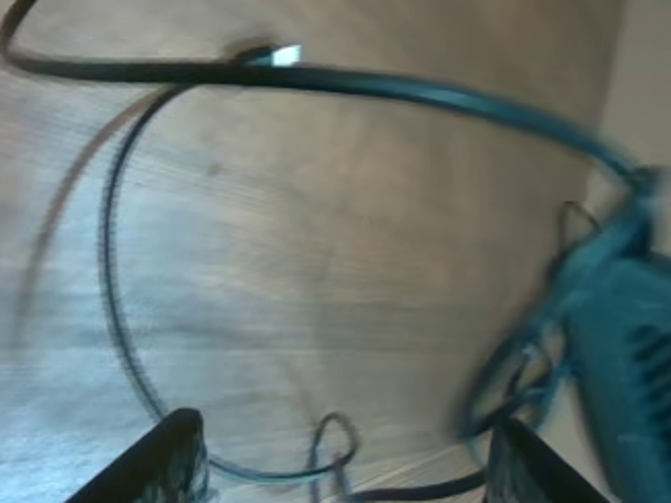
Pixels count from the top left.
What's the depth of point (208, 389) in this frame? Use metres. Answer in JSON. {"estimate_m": 0.295}
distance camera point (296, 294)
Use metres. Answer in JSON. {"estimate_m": 0.332}
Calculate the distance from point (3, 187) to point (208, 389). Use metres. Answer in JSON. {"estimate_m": 0.130}
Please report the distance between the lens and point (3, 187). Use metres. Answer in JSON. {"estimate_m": 0.201}
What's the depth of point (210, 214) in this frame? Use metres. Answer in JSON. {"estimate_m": 0.273}
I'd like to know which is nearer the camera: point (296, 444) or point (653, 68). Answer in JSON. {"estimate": "point (296, 444)"}
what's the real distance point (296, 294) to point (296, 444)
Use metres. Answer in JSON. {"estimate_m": 0.087}
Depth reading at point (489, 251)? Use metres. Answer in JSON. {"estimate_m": 0.529}
